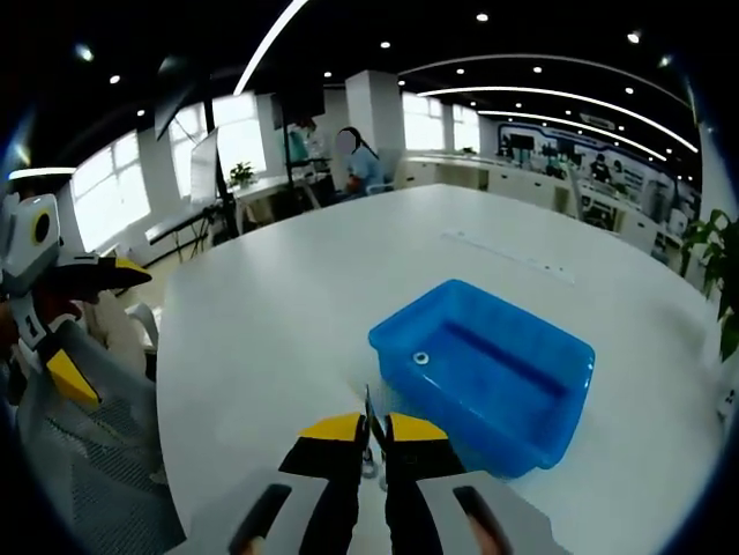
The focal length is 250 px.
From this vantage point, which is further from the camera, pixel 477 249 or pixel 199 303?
pixel 477 249

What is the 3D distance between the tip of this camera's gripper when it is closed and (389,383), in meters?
0.080

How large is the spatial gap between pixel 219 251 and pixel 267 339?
43.5cm

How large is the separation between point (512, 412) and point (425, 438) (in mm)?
137

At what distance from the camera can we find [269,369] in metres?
0.229

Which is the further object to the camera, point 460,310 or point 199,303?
point 199,303

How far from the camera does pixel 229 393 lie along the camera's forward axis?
0.201 m

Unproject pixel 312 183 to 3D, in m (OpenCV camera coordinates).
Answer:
(-0.561, -1.028, 2.070)

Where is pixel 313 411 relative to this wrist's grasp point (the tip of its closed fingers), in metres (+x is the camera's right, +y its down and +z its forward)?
(-0.055, 0.039, 0.063)

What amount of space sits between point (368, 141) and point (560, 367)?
13.062 feet

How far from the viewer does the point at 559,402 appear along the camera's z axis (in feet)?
0.513

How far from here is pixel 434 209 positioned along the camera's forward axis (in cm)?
66.5

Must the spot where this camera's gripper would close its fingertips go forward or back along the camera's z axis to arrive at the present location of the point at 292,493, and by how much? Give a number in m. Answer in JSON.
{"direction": "back", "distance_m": 0.078}

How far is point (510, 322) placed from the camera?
0.202m

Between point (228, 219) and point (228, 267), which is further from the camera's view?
point (228, 219)

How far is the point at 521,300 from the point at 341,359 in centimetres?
24.8

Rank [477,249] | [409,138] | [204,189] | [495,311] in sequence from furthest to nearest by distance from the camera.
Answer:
[409,138] > [204,189] > [477,249] > [495,311]

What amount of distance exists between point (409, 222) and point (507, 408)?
0.489 m

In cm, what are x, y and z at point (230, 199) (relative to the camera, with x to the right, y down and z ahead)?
(-50.0, -33.1, 71.0)

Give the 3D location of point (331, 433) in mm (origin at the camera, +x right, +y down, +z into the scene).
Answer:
(-16, 54, 83)

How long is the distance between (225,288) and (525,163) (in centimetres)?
544.0

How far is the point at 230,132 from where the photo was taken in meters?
2.995

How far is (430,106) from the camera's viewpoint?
14.074 ft

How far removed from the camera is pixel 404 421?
0.094m

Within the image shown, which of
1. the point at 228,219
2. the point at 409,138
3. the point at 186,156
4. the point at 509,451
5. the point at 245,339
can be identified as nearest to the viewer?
the point at 509,451

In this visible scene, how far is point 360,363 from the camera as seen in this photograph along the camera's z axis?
23.2 cm

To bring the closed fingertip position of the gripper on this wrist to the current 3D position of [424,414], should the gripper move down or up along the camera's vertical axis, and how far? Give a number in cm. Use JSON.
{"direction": "down", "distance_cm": 3.6}
